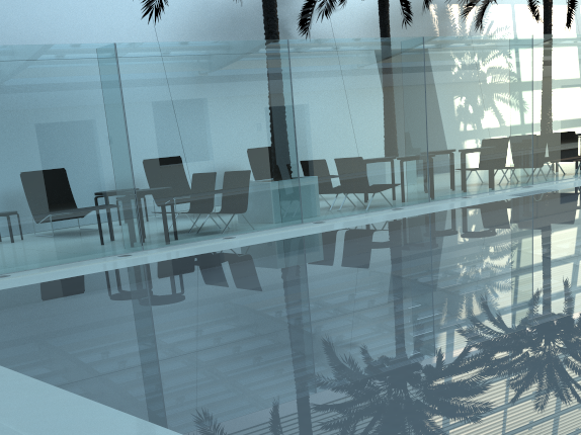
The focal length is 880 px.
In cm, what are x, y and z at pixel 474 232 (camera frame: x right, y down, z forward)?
(228, 20, 1131)

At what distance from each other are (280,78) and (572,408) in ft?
33.5

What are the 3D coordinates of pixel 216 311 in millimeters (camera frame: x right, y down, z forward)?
(-625, 774, 7446)

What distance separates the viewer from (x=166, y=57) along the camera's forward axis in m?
12.6

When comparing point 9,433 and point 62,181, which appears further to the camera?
point 62,181

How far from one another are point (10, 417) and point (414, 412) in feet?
7.13

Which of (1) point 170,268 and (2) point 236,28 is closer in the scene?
(1) point 170,268

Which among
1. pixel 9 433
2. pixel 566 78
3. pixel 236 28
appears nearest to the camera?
pixel 9 433

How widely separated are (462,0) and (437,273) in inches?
679

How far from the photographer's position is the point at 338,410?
171 inches

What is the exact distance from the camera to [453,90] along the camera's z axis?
52.8 feet

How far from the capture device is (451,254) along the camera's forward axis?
9529mm

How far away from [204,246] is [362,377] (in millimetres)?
7620

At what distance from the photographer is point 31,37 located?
18462mm

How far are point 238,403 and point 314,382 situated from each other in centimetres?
50

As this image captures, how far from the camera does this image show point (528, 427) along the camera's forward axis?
3854 millimetres

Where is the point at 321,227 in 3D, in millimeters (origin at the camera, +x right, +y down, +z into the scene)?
(460, 156, 13546)

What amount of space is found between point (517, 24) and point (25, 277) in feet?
67.2

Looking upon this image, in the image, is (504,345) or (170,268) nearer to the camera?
(504,345)

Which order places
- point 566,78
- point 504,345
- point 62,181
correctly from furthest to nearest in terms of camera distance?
point 566,78, point 62,181, point 504,345

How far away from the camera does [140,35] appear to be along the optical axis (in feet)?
65.5

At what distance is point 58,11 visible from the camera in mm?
18938

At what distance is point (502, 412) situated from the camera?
410 cm
